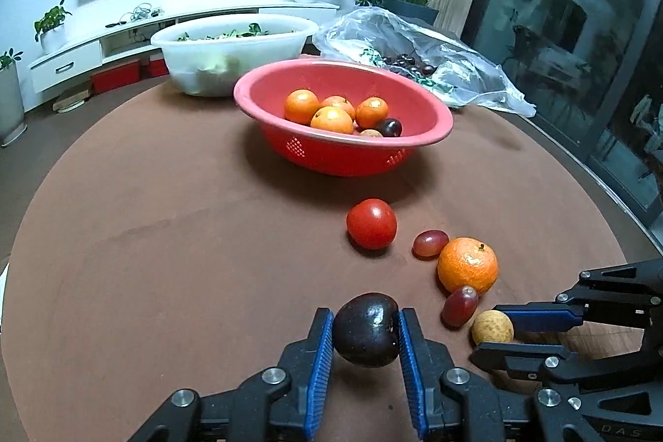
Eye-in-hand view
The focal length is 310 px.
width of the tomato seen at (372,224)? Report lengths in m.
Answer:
0.035 m
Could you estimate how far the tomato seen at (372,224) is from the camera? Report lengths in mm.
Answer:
200 mm
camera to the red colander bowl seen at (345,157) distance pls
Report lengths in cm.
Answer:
22.3 cm
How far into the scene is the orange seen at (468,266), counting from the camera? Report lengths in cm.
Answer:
18.5 cm
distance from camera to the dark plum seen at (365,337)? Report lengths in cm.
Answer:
11.2 cm
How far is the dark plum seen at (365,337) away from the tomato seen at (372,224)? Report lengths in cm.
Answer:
10.1 cm
